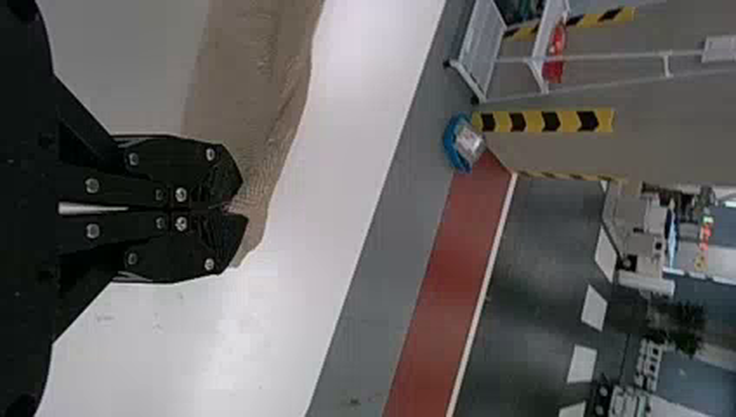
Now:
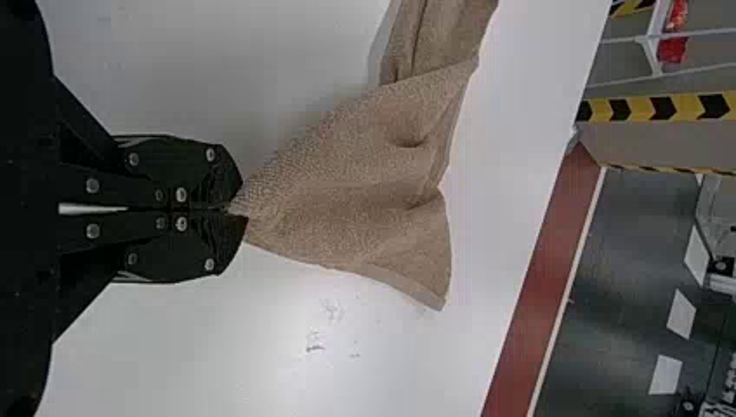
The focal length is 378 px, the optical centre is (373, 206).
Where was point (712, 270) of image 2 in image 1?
[620, 267]
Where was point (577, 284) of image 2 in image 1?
[493, 283]
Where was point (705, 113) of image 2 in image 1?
[582, 127]
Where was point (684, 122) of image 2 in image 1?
[569, 134]
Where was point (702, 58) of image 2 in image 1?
[577, 79]
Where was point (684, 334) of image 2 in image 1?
[597, 326]
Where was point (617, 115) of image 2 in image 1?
[515, 127]
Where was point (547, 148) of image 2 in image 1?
[371, 151]
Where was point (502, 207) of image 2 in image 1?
[321, 201]
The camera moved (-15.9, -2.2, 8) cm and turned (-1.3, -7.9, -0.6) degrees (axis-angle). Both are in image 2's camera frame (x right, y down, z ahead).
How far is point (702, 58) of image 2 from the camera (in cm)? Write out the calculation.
In image 1: (577, 79)
Lens distortion: small
Corrected for the turn = (577, 79) rotated by (1.3, 7.9, 0.6) degrees = (654, 60)
Disparity in x = 654 - 702 = -48 px
Pixels from centre = 654 - 373 = 281 px
Depth = (focal length * move right - pixels from centre * move ahead) / disparity = (378 * (-15.9) - 281 * 8) / (-48) = (-6010.2 - 2248) / (-48) = -8258.2 / (-48) = 172.0 cm
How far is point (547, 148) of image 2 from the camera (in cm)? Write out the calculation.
In image 1: (371, 151)
Lens distortion: small
Corrected for the turn = (371, 151) rotated by (1.3, 7.9, 0.6) degrees = (424, 142)
Disparity in x = 424 - 547 = -123 px
Pixels from centre = 424 - 373 = 51 px
Depth = (focal length * move right - pixels from centre * move ahead) / disparity = (378 * (-15.9) - 51 * 8) / (-123) = (-6010.2 - 408) / (-123) = -6418.2 / (-123) = 52.2 cm
